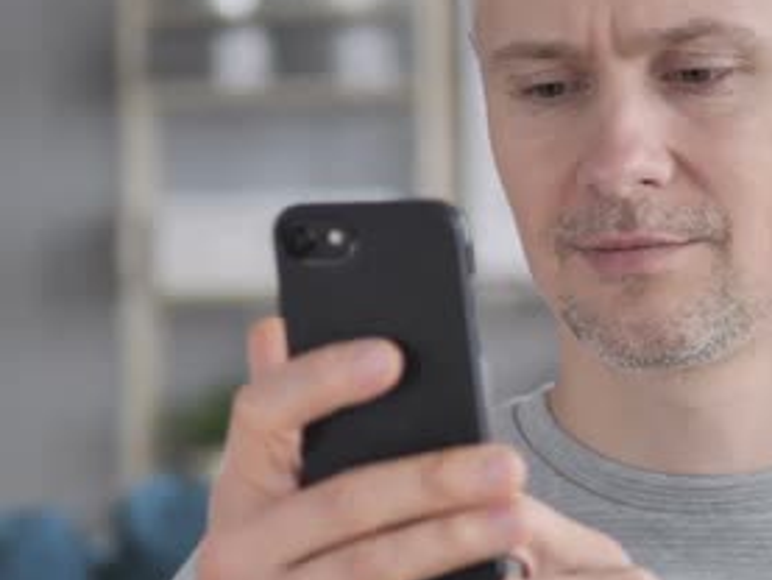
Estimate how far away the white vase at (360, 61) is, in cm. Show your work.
Edges: (328, 56), (399, 56)
Actual size ≈ 15.0 cm
Apparent size = 399 - 328 = 71 px
Focal length ≈ 2140 px
Depth = focal length · actual size / apparent size = 2140 · 15.0 / 71 = 452.1 cm
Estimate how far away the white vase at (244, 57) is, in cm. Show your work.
Edges: (240, 25), (240, 91)
Actual size ≈ 14.0 cm
Apparent size = 91 - 25 = 66 px
Depth = focal length · actual size / apparent size = 2140 · 14.0 / 66 = 453.9 cm
